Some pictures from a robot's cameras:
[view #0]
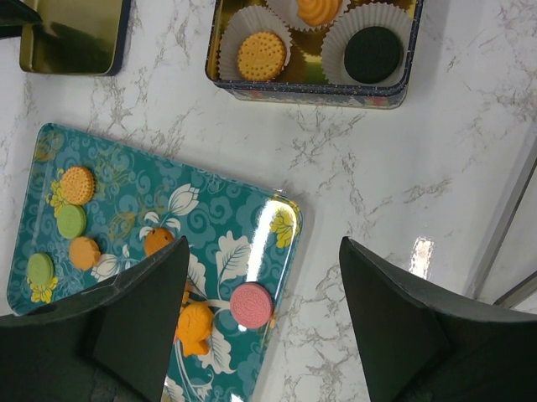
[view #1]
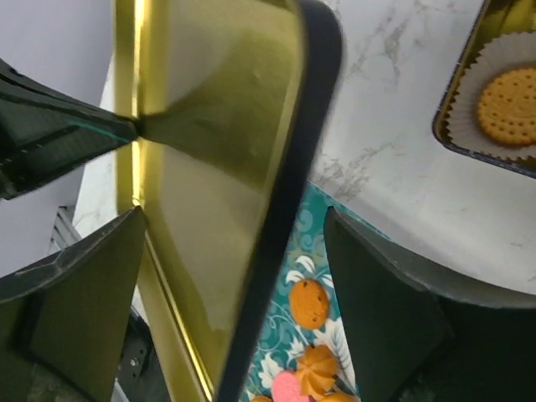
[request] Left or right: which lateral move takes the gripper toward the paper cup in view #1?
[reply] right
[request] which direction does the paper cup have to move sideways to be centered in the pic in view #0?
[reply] left
